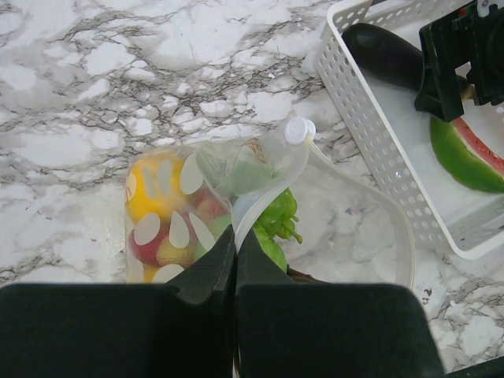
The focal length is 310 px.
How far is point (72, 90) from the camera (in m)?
0.362
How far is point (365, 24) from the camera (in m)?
0.356
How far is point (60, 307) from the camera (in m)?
0.032
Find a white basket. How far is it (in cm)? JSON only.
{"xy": [450, 213], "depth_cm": 38.9}
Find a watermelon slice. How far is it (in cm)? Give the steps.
Pixel: (468, 159)
Opposite edges: (449, 173), (481, 141)
Span in the image = √((481 − 449)² + (173 − 141)²) = 45 px
True span ≈ 5.6 cm
Distance = focal length × true span ÷ span in the image = 310 × 5.6 ÷ 45 = 38.6 cm
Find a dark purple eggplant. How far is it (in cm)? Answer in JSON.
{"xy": [380, 51], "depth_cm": 35.1}
